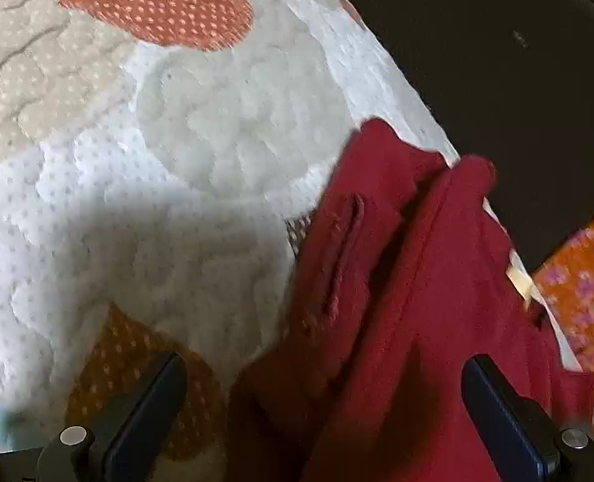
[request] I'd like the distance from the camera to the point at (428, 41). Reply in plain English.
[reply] The point at (428, 41) sits about 0.297 m away.
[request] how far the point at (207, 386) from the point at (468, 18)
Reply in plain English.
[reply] Around 0.339 m.
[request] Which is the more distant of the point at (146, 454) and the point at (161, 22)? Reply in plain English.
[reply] The point at (161, 22) sits farther back.
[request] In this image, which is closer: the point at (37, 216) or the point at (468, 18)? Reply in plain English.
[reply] The point at (37, 216) is nearer.
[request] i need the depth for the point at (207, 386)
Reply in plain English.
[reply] I'd estimate 0.128 m.
